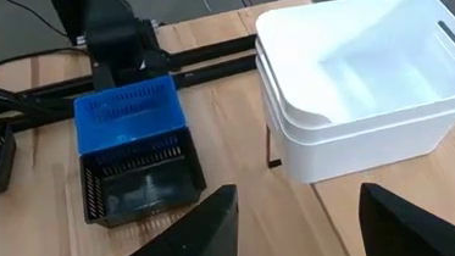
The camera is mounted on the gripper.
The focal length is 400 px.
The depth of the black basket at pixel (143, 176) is 60 cm.
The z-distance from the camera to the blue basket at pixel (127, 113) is 64 cm.
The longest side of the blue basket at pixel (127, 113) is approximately 16 cm.
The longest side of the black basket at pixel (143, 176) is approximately 16 cm.
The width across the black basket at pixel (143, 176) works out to 11 cm.
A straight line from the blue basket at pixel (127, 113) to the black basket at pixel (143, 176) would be 11 cm long.
